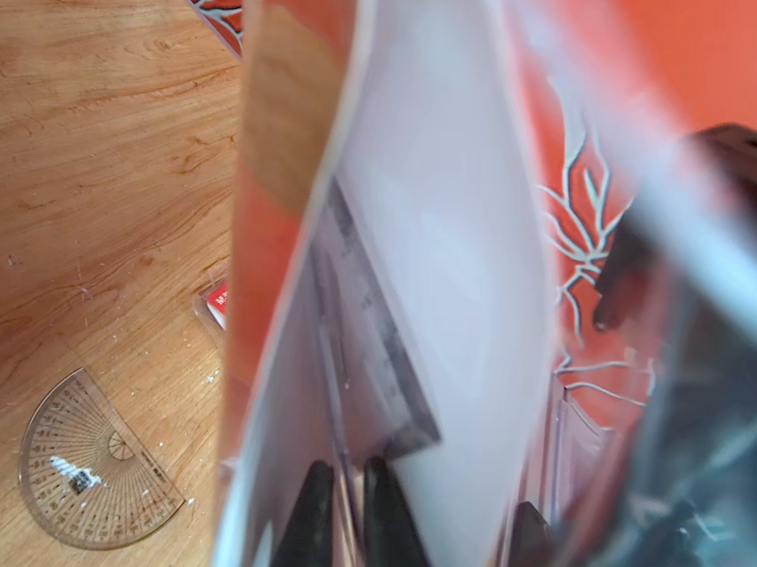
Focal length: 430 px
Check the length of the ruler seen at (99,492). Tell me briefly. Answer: Estimated 8.7 cm.
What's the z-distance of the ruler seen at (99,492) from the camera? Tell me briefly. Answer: Maybe 23.7 cm.
